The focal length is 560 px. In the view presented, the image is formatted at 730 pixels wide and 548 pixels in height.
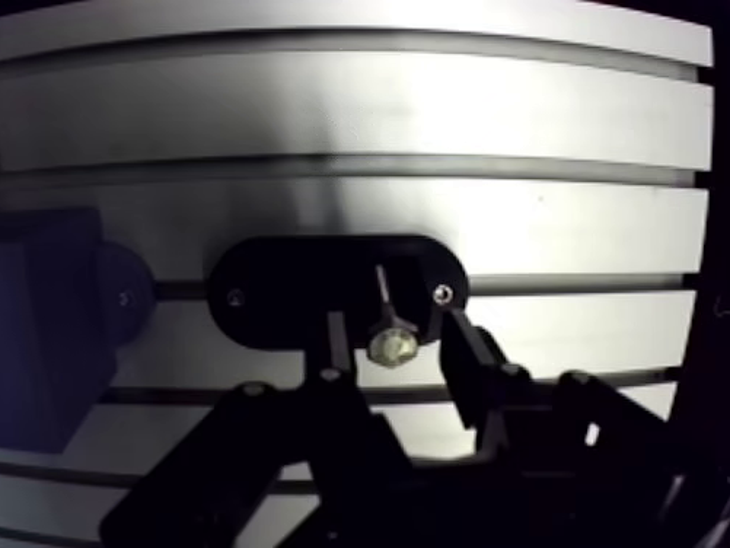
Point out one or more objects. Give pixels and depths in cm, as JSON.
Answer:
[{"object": "slotted table", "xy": [340, 130], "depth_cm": 21.1}, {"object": "black oval holder", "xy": [265, 284], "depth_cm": 21.4}, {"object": "bolt", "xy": [388, 346], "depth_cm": 18.0}]

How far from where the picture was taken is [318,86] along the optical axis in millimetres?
206

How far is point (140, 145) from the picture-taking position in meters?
0.204

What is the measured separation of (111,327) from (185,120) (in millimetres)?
89

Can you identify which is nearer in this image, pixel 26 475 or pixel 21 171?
pixel 21 171

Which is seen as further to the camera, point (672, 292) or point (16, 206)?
point (672, 292)

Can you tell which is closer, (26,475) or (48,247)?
(48,247)

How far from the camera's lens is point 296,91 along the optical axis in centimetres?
20.5

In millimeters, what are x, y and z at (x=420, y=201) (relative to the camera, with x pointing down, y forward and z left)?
(-29, 221, -22)

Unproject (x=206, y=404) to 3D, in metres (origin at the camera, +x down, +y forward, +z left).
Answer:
(0.059, 0.241, 0.071)

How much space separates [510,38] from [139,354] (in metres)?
0.208

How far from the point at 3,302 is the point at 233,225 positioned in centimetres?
9.6

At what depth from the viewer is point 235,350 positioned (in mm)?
231

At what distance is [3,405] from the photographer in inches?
6.08

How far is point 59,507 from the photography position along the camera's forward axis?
247 millimetres

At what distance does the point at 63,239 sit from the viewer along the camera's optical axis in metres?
0.174

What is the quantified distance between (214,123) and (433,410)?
155 mm

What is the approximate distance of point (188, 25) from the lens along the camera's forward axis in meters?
0.193
